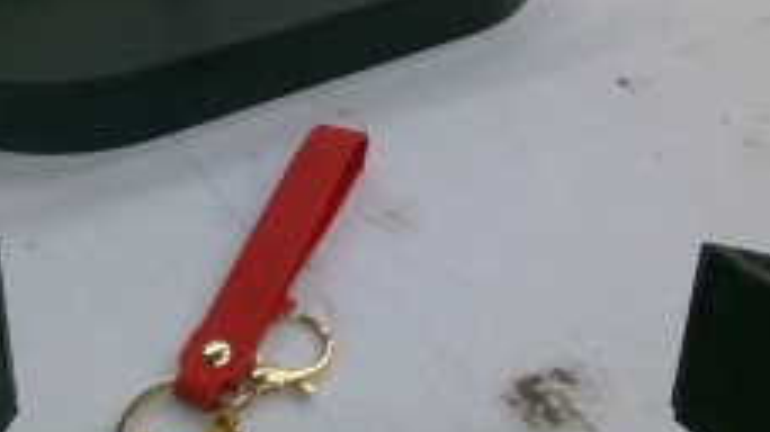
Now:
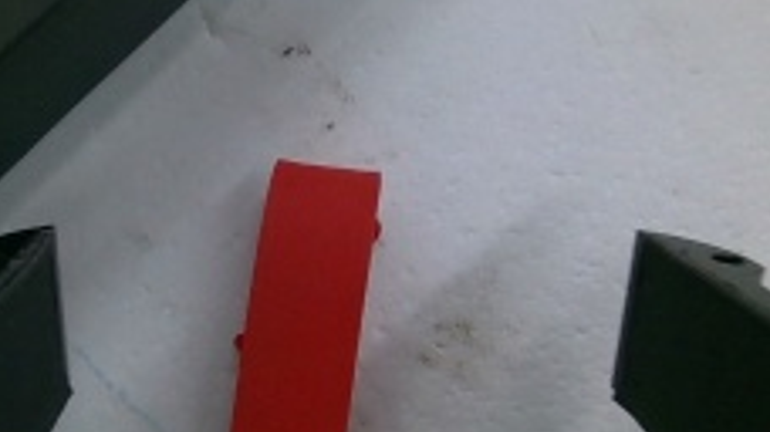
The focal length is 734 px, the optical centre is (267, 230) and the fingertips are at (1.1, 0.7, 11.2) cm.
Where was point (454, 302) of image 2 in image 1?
[394, 204]
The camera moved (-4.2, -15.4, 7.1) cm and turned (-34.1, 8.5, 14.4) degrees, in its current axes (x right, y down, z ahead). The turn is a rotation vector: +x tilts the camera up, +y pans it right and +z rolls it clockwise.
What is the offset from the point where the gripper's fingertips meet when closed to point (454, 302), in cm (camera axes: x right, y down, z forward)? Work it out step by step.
In image 1: (394, 204)
Lens distortion: small
Corrected for the turn = (394, 204) rotated by (34.1, -8.5, -14.4) degrees = (221, -323)
Shift in y = -323 − 302 = -625 px
Pixels from centre = -323 − 230 = -553 px
Depth = (focal length × move down − pixels from centre × move ahead) ÷ shift = (734 × (-15.4) − (-553) × 7.1) ÷ (-625) = (-11303.6 − (-3926.3)) ÷ (-625) = -7377.3 ÷ (-625) = 11.8 cm
Right of the camera = (x − centre x) × depth ÷ focal length = (454 − 267) × 11.8 ÷ 734 = 3.0 cm
Down from the camera = (y − centre y) × depth ÷ focal length = (302 − 230) × 11.8 ÷ 734 = 1.2 cm
Offset = (right, down, depth) − fingertips = (3.0, 1.2, 11.8) − (1.1, 0.7, 11.2) = (1.9, 0.5, 0.6) cm
If I closed now, would that point be between the fingertips? yes
